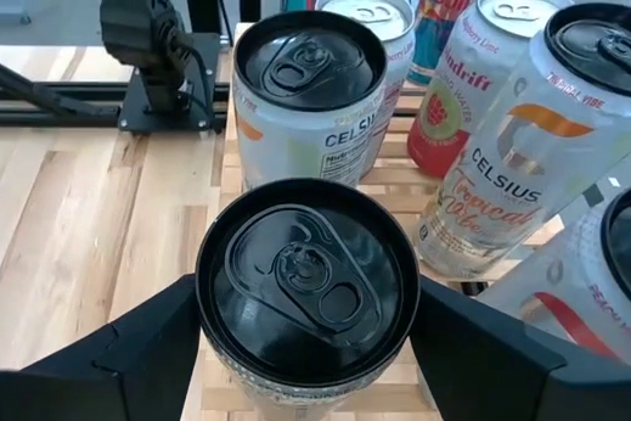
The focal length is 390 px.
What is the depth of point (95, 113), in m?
0.55
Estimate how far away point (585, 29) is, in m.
0.15
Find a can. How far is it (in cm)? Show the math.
Location: (308, 286)
Opposite edges: (246, 193), (368, 384)
Size in pixels = √((368 - 246)² + (384 - 193)²) = 227 px
Physical size ≈ 5.3 cm
Distance from the camera = focal length · physical size / size in pixels = 390 · 5.3 / 227 = 9.1 cm
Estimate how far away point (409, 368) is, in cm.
22.8
